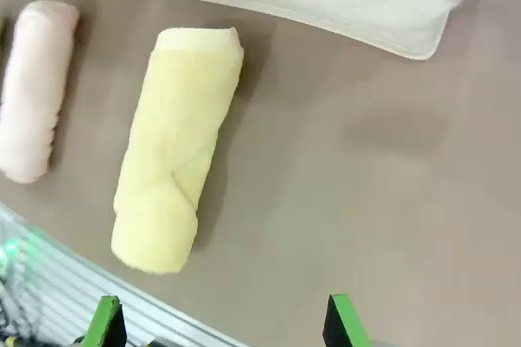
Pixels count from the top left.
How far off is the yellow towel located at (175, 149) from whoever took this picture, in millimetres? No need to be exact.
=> 286 millimetres
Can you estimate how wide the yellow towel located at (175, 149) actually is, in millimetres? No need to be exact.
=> 73 millimetres
